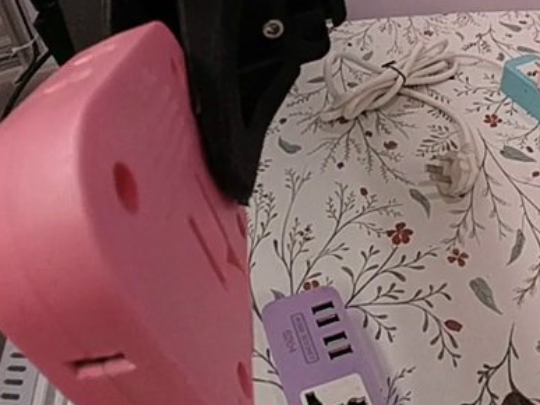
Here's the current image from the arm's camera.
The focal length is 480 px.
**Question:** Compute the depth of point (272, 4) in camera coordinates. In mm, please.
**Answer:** around 126 millimeters

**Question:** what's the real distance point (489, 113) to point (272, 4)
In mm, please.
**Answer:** around 354 millimeters

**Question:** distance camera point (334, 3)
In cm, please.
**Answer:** around 14.9 centimeters

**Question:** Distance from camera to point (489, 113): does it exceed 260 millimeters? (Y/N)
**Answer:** Y

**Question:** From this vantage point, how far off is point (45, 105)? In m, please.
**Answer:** around 0.049 meters

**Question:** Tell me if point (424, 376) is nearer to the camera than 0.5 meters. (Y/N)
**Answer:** Y

